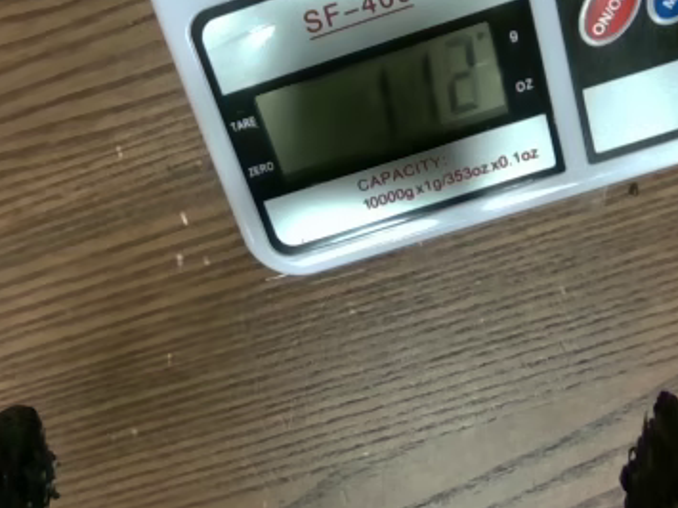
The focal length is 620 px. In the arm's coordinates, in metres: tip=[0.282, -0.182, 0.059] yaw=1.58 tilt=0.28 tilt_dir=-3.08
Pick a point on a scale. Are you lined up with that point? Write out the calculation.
Scale: pixel (468, 48)
Spot straight below the gripper: (355, 309)
Offset right in the image ≈ 0.024 m
Offset up in the image ≈ 0.064 m
Image right, in the arm's axes = (cos(yaw), sin(yaw)) = (cos(1.58), sin(1.58)) = (-0.009, 1.000)
Image up, in the arm's axes = (-sin(yaw), cos(yaw)) = (-1.000, -0.009)
Move = offset right * image right + offset up * image up = 0.024 * (-0.009, 1.000) + 0.064 * (-1.000, -0.009) = (-0.064, 0.023) m
New position = tip + move = (0.282, -0.182) + (-0.064, 0.023) = (0.218, -0.159) m
Distance to move = sqrt((-0.064)^2 + 0.023^2) = 0.068 m
Lined up (within 0.02 m)? 0.068 >= 0.02, so no
